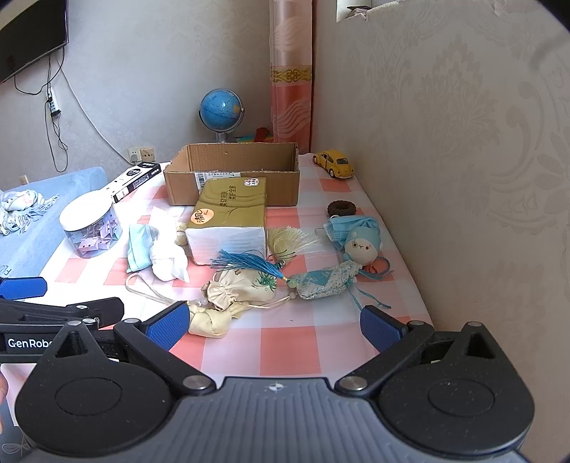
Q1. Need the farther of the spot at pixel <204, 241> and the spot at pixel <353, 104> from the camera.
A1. the spot at pixel <353, 104>

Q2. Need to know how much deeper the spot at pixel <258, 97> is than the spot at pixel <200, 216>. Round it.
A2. 91 cm

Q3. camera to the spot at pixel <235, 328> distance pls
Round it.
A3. 26 cm

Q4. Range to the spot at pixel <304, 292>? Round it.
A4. 27 cm

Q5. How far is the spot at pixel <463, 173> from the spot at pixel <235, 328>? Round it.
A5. 29 cm

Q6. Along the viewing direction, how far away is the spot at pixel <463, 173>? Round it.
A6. 21 cm

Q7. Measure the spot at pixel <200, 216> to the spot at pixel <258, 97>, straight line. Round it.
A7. 117 cm

